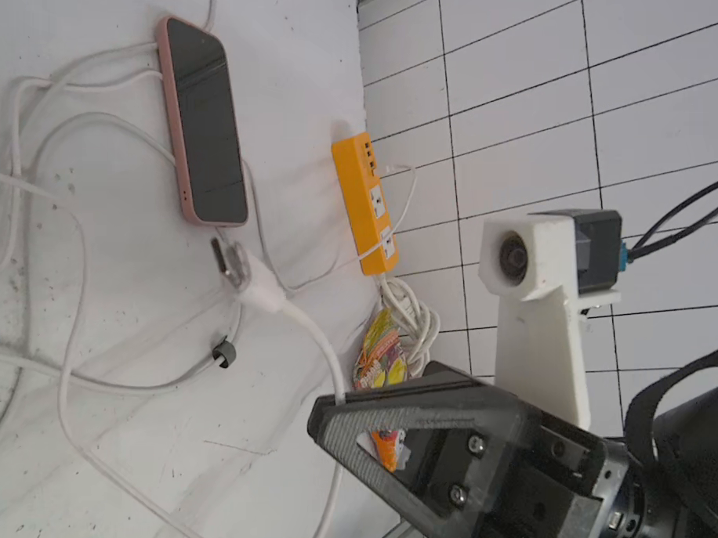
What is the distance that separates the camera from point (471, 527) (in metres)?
0.202

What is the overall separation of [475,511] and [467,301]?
1.820ft

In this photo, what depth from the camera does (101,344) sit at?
0.313m

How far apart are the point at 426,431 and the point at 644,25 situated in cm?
63.0

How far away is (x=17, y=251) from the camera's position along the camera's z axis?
10.67 inches

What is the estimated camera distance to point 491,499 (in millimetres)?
202

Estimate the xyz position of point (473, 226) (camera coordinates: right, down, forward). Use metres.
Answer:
(0.144, -0.048, 0.750)

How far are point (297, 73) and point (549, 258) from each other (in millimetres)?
461

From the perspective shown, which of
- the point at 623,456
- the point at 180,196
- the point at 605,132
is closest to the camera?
the point at 623,456

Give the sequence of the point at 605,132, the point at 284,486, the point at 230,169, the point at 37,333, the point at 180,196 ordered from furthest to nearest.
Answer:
the point at 605,132 → the point at 284,486 → the point at 230,169 → the point at 180,196 → the point at 37,333

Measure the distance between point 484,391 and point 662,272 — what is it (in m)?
0.538

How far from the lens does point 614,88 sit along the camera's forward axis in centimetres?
69.7

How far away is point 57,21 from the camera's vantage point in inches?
12.62

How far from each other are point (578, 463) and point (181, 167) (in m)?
0.320

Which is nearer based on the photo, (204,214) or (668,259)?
(204,214)

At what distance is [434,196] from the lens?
77.4 centimetres

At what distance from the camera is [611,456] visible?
193 mm

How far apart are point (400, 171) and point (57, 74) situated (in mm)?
538

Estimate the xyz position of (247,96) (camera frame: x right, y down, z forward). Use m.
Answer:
(-0.107, -0.149, 0.503)

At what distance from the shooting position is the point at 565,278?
0.206 m

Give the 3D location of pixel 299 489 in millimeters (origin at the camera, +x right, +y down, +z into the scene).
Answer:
(-59, 203, 499)

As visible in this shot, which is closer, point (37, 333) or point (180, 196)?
point (37, 333)

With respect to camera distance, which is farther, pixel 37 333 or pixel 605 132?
pixel 605 132
